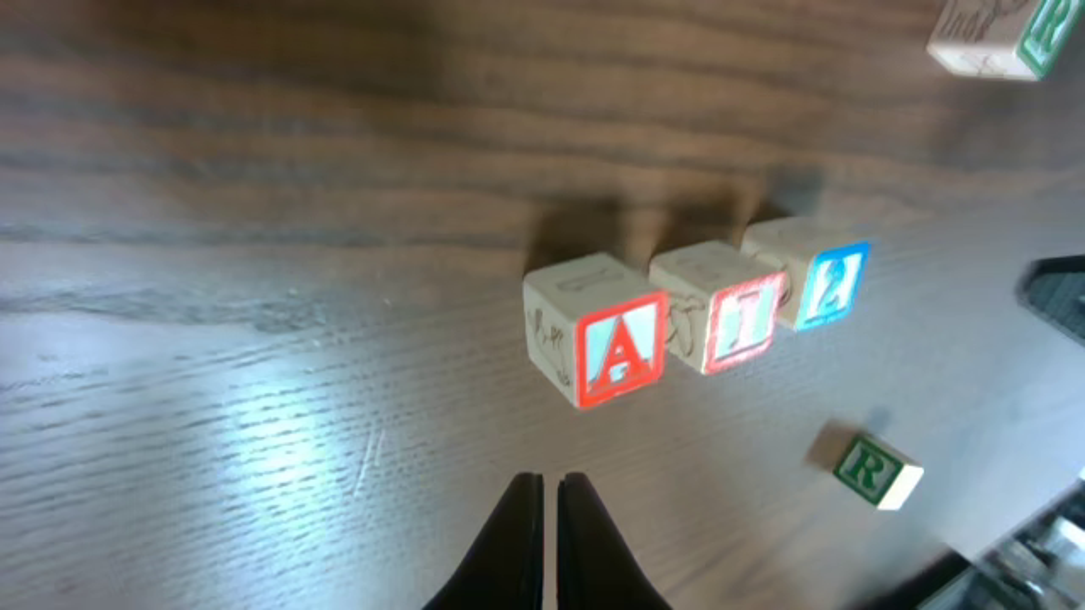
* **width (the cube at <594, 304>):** 0.04 metres.
